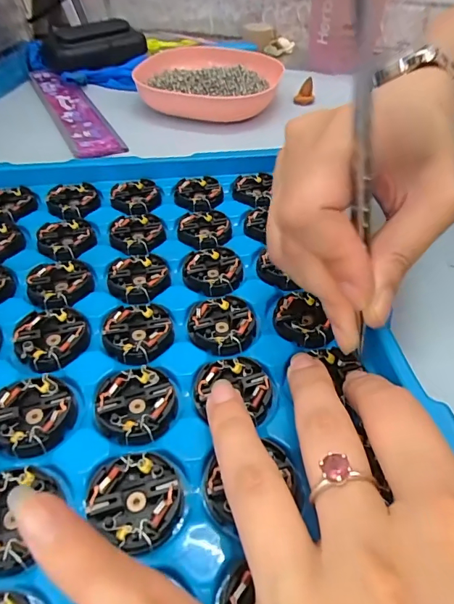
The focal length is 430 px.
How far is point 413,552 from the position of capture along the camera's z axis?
0.302 ft

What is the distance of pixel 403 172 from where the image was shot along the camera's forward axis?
6.57 inches

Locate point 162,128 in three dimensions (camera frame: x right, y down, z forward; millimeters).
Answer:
(-58, -156, 387)

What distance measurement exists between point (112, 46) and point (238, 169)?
285 mm

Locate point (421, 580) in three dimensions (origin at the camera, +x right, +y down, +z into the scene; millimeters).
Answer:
(40, 57, 88)

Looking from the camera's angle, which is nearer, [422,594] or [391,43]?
[422,594]

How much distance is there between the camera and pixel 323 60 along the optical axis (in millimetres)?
498

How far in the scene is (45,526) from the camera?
0.314 feet

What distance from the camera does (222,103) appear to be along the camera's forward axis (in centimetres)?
36.3

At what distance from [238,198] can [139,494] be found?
0.628 feet

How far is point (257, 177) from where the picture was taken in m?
0.30

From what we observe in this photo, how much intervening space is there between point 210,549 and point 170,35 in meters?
0.61

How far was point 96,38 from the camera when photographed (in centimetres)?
45.6

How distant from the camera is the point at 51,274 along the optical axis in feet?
0.74

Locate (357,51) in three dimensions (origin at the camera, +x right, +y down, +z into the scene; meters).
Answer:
(0.152, -0.294, 0.504)

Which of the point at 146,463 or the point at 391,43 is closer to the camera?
the point at 146,463

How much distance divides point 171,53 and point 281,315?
1.185 ft

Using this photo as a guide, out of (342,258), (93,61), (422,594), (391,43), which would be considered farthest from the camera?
(391,43)

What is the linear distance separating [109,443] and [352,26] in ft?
1.66

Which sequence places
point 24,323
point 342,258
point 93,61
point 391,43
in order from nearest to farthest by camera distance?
point 342,258
point 24,323
point 93,61
point 391,43

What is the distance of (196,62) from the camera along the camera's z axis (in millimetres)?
448

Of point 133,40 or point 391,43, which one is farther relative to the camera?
point 391,43
